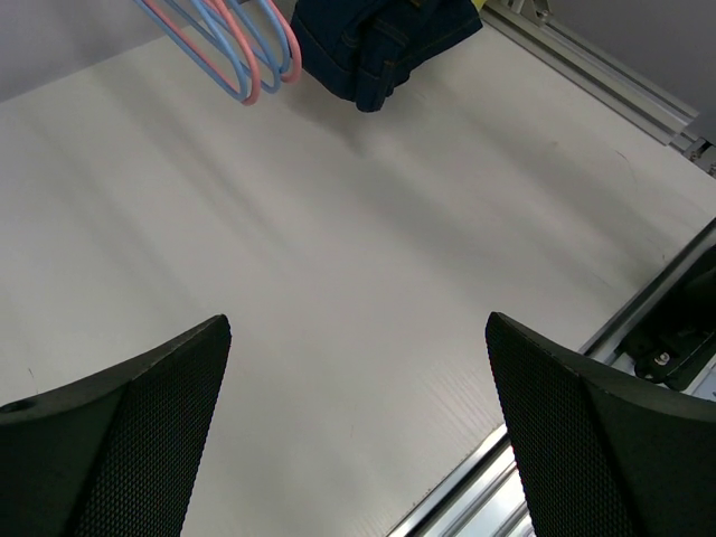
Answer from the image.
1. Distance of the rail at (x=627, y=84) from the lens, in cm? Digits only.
60.6
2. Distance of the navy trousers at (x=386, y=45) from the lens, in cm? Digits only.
44.1
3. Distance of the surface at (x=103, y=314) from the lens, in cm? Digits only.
44.7
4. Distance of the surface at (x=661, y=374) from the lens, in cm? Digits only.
43.5
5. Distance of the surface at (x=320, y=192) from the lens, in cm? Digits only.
52.8
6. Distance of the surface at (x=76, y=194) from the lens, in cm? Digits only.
51.2
